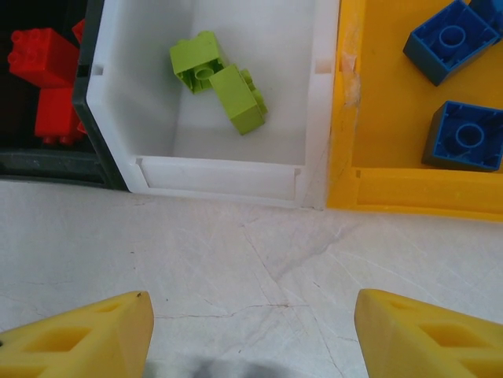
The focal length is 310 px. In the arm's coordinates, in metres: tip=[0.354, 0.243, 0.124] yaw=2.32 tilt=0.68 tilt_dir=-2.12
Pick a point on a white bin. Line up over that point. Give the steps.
White bin: at (221, 177)
Where the gripper would land: (288, 276)
Offset right in the picture ≈ -0.031 m
Offset up in the picture ≈ 0.056 m
Picture right, in the arm's axes = (cos(yaw), sin(yaw)) = (cos(2.32), sin(2.32)) = (-0.681, 0.732)
Picture up, in the arm's axes = (-sin(yaw), cos(yaw)) = (-0.732, -0.681)
Move = offset right × picture right + offset up × picture up = -0.031 × (-0.681, 0.732) + 0.056 × (-0.732, -0.681) = (-0.020, -0.061) m
Goal = tip + move = (0.354, 0.243) + (-0.020, -0.061) = (0.334, 0.182) m
Length of the move = √((-0.020)² + (-0.061)²) = 0.064 m
Lined up before the move (within 0.02 m)? 0.064 ≥ 0.02, so no
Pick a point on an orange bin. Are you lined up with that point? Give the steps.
Orange bin: at (424, 197)
Where the gripper would land: (288, 276)
Offset right in the picture ≈ 0.071 m
Offset up in the picture ≈ 0.040 m
Picture right, in the arm's axes = (cos(yaw), sin(yaw)) = (cos(2.32), sin(2.32)) = (-0.681, 0.732)
Picture up, in the arm's axes = (-sin(yaw), cos(yaw)) = (-0.732, -0.681)
Move = offset right × picture right + offset up × picture up = 0.071 × (-0.681, 0.732) + 0.040 × (-0.732, -0.681) = (-0.078, 0.025) m
Goal = tip + move = (0.354, 0.243) + (-0.078, 0.025) = (0.276, 0.268) m
Length of the move = √((-0.078)² + 0.025²) = 0.082 m
Lined up (within 0.02 m)? 0.082 ≥ 0.02, so no
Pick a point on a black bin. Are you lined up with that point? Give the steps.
Black bin: at (48, 161)
Where the gripper would land: (288, 276)
Offset right in the picture ≈ -0.152 m
Offset up in the picture ≈ 0.076 m
Picture right, in the arm's axes = (cos(yaw), sin(yaw)) = (cos(2.32), sin(2.32)) = (-0.681, 0.732)
Picture up, in the arm's axes = (-sin(yaw), cos(yaw)) = (-0.732, -0.681)
Move = offset right × picture right + offset up × picture up = -0.152 × (-0.681, 0.732) + 0.076 × (-0.732, -0.681) = (0.048, -0.163) m
Goal = tip + move = (0.354, 0.243) + (0.048, -0.163) = (0.402, 0.080) m
Length of the move = √(0.048² + (-0.163)²) = 0.170 m
Lined up (within 0.02 m)? 0.170 ≥ 0.02, so no
